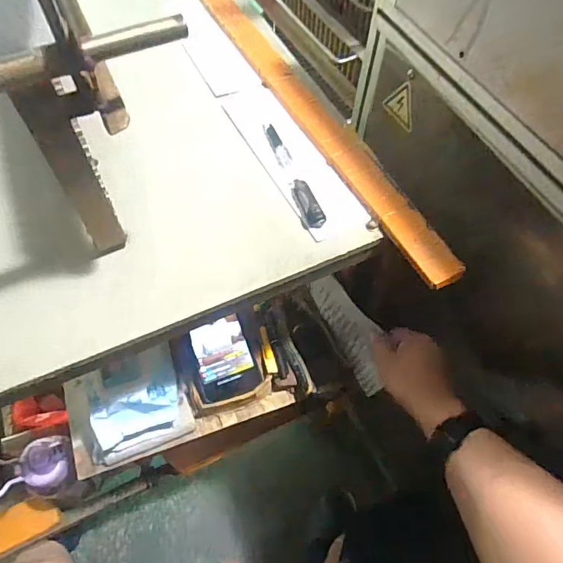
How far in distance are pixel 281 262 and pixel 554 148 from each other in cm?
21.8

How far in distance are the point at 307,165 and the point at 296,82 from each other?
0.127 meters

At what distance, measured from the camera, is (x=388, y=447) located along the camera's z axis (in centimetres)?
99.5

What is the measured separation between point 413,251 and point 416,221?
33 millimetres

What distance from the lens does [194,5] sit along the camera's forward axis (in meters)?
0.593

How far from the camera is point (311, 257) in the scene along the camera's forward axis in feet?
1.298

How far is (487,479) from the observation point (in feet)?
1.201

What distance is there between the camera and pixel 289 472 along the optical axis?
1065mm

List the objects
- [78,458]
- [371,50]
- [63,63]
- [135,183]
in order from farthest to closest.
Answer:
[78,458] > [371,50] > [135,183] > [63,63]

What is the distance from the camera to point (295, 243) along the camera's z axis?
400 mm

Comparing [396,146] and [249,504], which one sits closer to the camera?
[396,146]

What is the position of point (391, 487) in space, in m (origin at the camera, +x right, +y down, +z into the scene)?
(0.239, 0.451, 0.972)

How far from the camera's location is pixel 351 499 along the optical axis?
1.003 m

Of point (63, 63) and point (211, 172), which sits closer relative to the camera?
point (63, 63)

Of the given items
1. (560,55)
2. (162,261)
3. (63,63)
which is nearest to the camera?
(63,63)

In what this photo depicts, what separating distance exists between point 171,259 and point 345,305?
25.9cm

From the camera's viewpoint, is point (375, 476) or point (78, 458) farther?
point (375, 476)

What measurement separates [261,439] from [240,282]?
80.5 centimetres

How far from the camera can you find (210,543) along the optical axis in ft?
3.290

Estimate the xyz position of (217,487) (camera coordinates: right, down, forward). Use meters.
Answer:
(-0.157, 0.502, 1.056)

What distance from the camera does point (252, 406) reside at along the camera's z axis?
58.0 cm

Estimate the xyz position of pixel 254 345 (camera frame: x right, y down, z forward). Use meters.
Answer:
(-0.036, 0.084, 0.575)

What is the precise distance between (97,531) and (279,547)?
42.0cm
